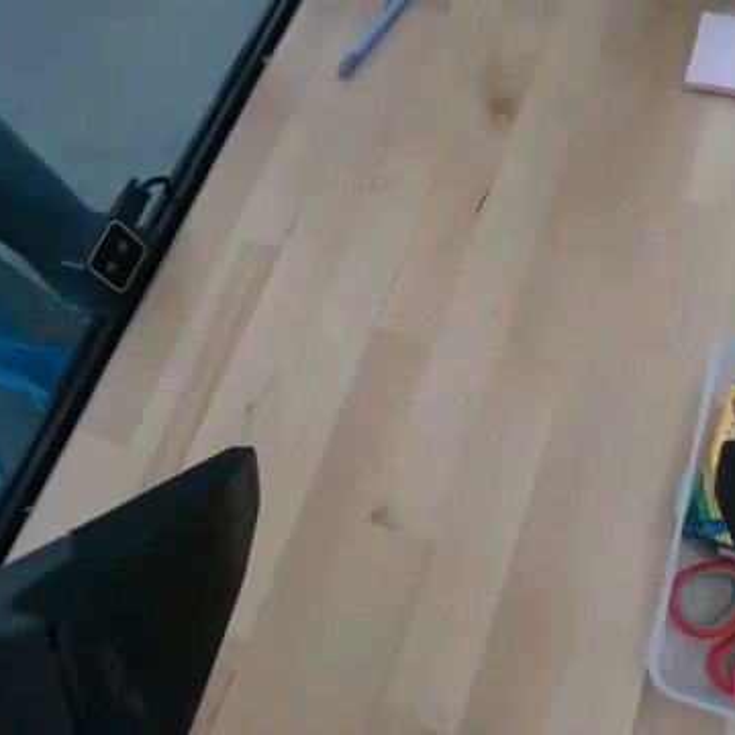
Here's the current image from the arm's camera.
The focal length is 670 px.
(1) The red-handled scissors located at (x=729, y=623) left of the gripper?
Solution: No.
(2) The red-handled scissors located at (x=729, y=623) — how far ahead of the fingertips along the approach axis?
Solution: Something like 8.1 in.
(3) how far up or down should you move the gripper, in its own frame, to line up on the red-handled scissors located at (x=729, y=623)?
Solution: Shift 8.4 in down.
